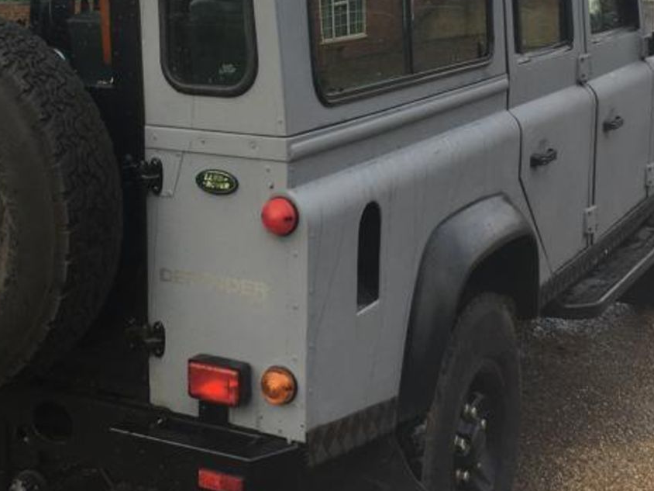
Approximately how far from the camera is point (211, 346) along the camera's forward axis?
9.06 ft

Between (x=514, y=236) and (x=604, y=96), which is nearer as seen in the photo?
(x=514, y=236)

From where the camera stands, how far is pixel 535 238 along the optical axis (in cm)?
370

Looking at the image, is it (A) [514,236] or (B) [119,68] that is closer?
(B) [119,68]

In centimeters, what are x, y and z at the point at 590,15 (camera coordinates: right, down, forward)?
(104, -91, 468)

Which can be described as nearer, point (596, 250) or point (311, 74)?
point (311, 74)

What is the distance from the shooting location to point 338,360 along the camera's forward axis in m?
2.76

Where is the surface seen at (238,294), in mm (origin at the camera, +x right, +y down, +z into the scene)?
(-205, 112, 2703)

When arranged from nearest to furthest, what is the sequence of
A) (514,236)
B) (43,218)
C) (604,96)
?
(43,218)
(514,236)
(604,96)

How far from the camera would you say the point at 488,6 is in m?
3.68

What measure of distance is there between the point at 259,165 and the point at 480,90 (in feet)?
3.85

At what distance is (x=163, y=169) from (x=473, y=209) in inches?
40.6

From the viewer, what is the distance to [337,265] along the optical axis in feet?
8.88

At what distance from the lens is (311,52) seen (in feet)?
8.78

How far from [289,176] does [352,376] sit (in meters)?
0.53

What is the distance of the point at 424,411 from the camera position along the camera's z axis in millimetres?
3112

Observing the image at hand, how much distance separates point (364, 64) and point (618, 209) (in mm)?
2365

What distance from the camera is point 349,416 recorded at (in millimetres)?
2827

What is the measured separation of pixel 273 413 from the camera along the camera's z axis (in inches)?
107

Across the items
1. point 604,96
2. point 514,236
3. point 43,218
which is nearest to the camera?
point 43,218

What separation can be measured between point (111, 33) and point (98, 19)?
75mm

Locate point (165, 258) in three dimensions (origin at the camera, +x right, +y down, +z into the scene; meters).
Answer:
(-0.38, 0.03, 2.77)

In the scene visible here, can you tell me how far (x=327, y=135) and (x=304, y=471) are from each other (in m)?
0.77
